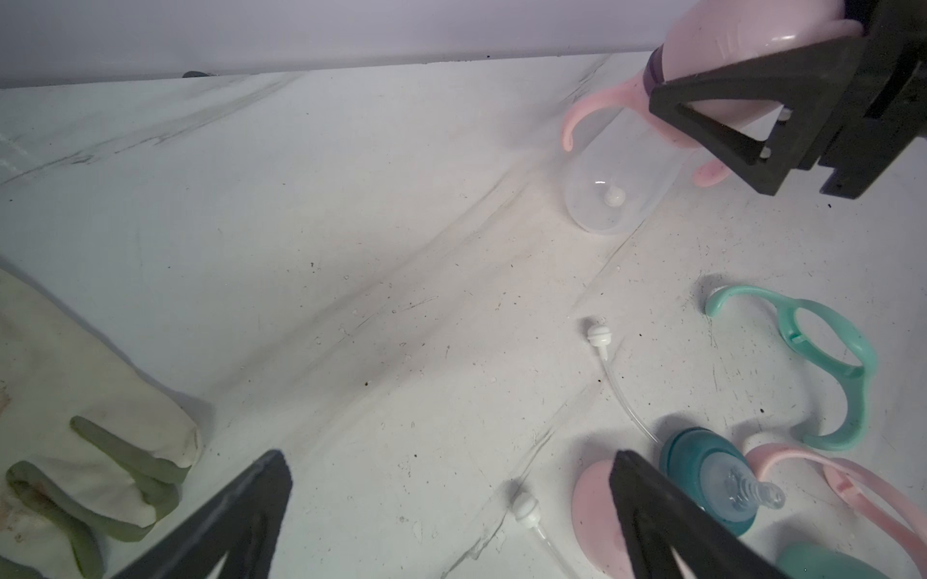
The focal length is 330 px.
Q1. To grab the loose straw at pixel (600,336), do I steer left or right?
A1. Right.

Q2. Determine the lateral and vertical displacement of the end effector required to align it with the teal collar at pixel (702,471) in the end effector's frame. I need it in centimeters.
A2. Right: 17.1 centimeters; down: 12.2 centimeters.

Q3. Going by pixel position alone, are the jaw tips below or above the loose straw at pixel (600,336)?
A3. Below.

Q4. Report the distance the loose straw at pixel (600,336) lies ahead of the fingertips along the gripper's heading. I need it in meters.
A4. 0.159 meters.

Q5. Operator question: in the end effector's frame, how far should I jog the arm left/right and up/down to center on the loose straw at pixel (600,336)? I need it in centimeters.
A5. Right: 11.9 centimeters; down: 6.8 centimeters.

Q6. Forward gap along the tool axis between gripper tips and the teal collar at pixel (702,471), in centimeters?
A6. 8.4 centimeters.

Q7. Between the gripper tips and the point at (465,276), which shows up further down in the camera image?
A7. The gripper tips.

